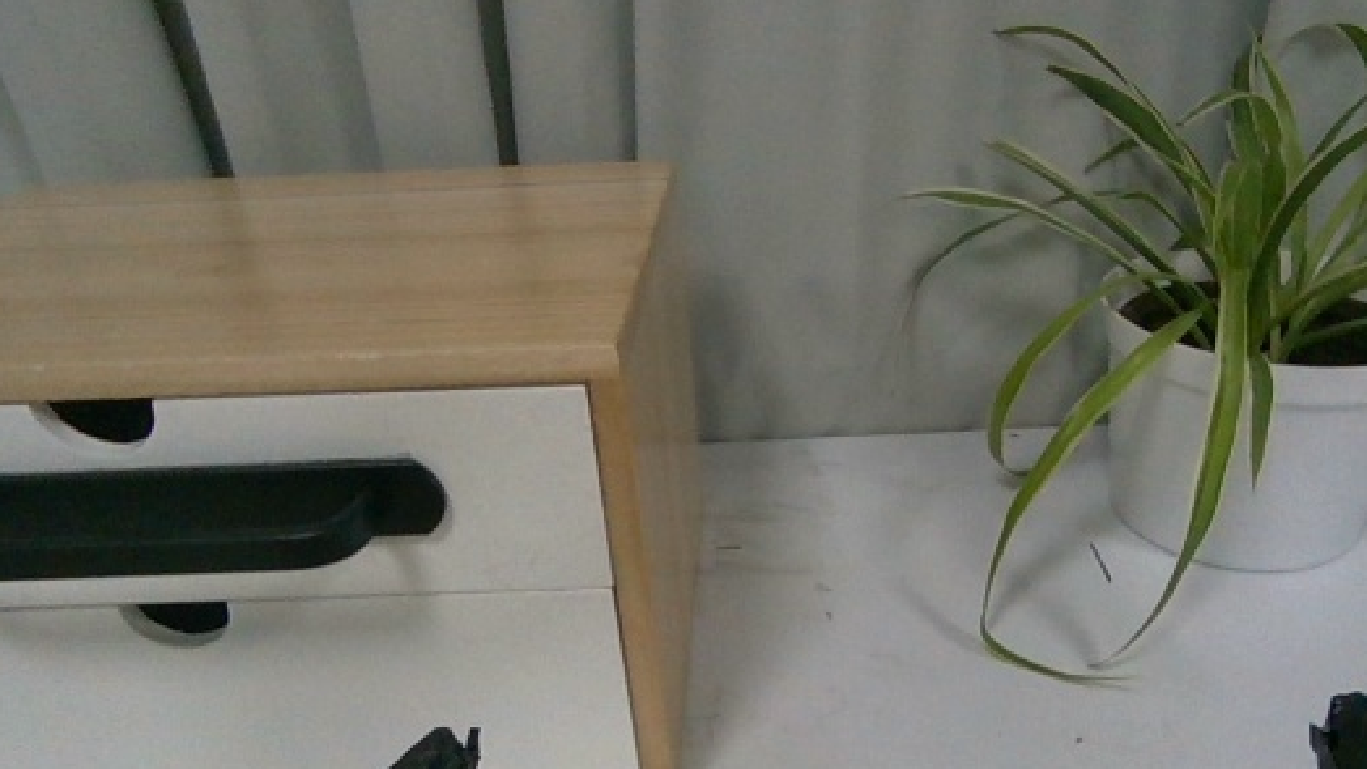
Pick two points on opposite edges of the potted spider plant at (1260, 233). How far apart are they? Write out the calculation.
Physical span ≈ 30.1 cm
Opposite edges: (1257, 38), (1267, 569)
Apparent span = sqrt((1267 - 1257)^2 + (569 - 38)^2) = 531 px
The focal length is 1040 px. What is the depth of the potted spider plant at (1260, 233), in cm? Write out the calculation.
Distance = focal length * physical span / apparent span = 1040 * 30.1 / 531 = 59.0 cm
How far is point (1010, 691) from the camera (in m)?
0.515
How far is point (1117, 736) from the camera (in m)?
0.485
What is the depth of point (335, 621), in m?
0.385
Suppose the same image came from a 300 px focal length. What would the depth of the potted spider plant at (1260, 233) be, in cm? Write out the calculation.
Distance = focal length * physical span / apparent span = 300 * 30.1 / 531 = 17.0 cm
